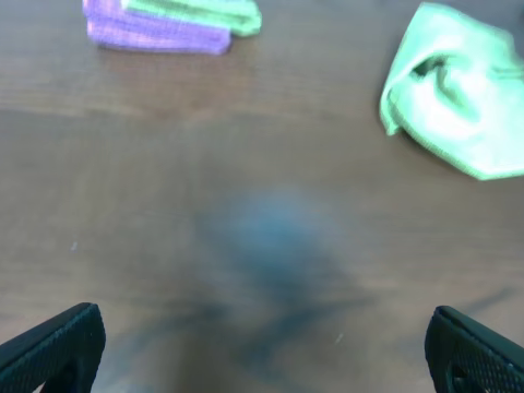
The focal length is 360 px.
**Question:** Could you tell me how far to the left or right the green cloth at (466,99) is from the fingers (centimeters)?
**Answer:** Right by 18.7cm

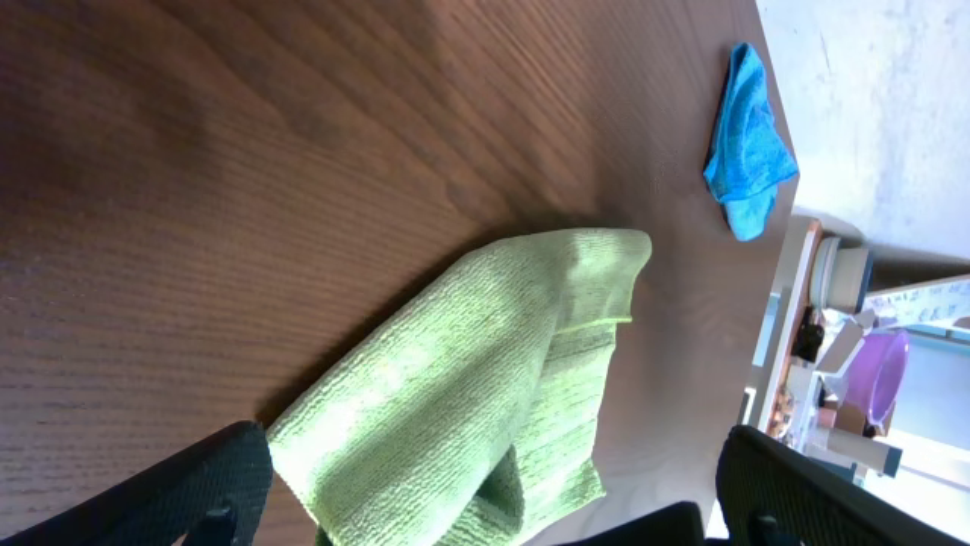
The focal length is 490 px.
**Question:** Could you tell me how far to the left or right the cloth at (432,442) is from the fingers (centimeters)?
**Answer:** Left by 2.2cm

